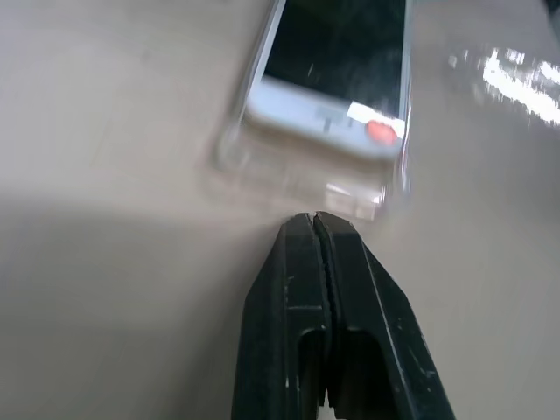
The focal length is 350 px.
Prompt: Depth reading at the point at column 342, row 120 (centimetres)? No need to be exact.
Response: Approx. 11 cm

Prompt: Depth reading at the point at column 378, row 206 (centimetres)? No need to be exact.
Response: Approx. 11 cm

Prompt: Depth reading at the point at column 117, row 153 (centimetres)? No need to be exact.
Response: Approx. 10 cm

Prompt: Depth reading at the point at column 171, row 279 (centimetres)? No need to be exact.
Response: Approx. 8 cm

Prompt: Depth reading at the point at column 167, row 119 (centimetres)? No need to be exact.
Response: Approx. 11 cm

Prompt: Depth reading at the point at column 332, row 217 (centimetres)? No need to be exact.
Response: Approx. 9 cm

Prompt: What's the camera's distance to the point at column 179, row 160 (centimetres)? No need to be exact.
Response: Approx. 10 cm

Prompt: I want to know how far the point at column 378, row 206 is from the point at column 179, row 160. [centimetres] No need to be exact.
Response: Approx. 6 cm

